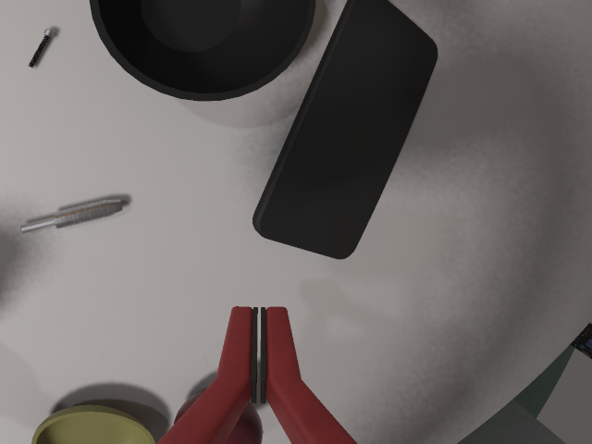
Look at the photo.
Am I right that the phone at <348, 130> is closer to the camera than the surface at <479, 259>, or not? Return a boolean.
True

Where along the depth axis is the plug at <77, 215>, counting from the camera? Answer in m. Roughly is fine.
About 0.15 metres

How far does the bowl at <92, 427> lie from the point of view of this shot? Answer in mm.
About 193 millimetres

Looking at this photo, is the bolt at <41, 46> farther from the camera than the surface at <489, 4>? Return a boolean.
False

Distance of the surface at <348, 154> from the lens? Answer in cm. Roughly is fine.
About 20 centimetres

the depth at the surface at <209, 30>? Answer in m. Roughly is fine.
About 0.15 metres

